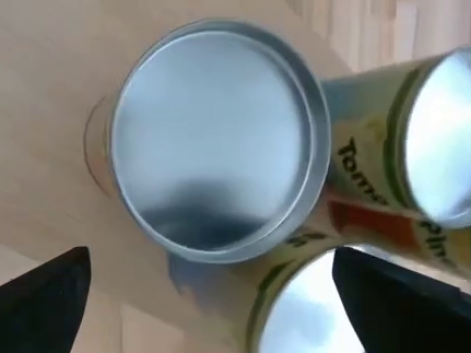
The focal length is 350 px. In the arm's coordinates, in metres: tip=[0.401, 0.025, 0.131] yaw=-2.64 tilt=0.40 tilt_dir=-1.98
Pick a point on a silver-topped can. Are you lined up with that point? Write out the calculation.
Silver-topped can: pixel (266, 299)
Where the gripper would land: (218, 259)
Error right in the image ≈ 0.018 m
Error up in the image ≈ -0.015 m
Image right, in the arm's axes = (cos(yaw), sin(yaw)) = (cos(-2.64), sin(-2.64)) = (-0.877, -0.481)
Image up, in the arm's axes = (-sin(yaw), cos(yaw)) = (0.481, -0.877)
Move = error right × image right + error up × image up = 0.018 × (-0.877, -0.481) + (-0.015) × (0.481, -0.877) = (-0.023, 0.004) m
Goal = tip + move = (0.401, 0.025) + (-0.023, 0.004) = (0.378, 0.029) m
Length of the move = √((-0.023)² + 0.004²) = 0.023 m
Lined up (within 0.02 m)? 0.023 ≥ 0.02, so no
